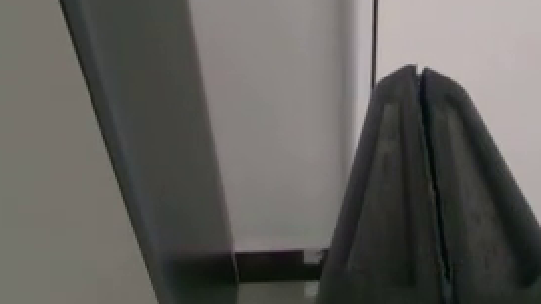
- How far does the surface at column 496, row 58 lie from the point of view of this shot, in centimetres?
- 41.6 cm.
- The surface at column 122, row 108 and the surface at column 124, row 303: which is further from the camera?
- The surface at column 124, row 303.
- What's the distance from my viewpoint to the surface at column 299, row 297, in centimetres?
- 99.8 cm.
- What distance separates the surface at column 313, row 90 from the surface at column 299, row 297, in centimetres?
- 36.0 cm.
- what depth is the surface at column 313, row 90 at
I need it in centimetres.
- 78.8 cm.
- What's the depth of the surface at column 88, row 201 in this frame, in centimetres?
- 52.5 cm.
